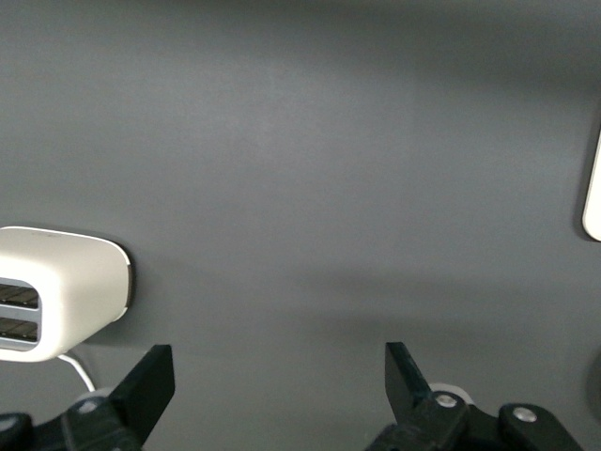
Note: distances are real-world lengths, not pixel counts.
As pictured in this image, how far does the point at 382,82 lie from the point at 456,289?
13.06 inches

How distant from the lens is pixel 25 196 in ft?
1.87

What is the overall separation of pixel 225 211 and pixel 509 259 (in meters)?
0.44

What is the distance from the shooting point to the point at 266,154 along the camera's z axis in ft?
1.79

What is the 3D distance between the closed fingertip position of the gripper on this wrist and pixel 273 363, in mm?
455

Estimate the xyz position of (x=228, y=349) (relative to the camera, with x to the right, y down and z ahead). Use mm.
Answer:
(-122, 196, 591)

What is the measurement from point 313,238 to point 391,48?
29.7 centimetres

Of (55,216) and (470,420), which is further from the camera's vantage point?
(55,216)

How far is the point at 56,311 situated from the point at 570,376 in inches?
29.12

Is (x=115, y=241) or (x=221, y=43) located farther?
(x=115, y=241)

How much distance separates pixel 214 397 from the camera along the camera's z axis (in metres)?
0.60

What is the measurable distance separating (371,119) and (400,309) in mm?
293

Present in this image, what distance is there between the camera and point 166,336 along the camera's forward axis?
0.59 metres

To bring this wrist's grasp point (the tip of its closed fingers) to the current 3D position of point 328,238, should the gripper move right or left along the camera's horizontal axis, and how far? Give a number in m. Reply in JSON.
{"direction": "right", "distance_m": 0.048}

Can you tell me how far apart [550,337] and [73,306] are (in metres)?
0.68

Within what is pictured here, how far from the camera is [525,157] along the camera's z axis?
0.53 meters

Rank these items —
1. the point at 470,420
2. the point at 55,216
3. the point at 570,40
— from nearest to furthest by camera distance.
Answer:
the point at 470,420, the point at 570,40, the point at 55,216

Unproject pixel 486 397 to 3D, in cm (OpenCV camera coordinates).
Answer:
(29.6, 27.1, 58.2)

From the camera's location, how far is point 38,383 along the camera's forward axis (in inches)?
24.33

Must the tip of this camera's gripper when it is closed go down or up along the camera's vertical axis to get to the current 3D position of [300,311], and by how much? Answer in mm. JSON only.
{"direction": "down", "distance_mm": 67}

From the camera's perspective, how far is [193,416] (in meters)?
0.61

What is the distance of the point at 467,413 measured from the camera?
101 mm

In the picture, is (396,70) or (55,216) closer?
(396,70)

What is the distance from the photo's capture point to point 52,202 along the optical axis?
0.57m

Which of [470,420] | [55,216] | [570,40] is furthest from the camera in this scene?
[55,216]

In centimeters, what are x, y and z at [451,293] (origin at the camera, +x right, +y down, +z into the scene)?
(22.9, 9.9, 56.1)

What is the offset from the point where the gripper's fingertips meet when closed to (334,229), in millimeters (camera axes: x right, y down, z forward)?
(58, -62, 392)
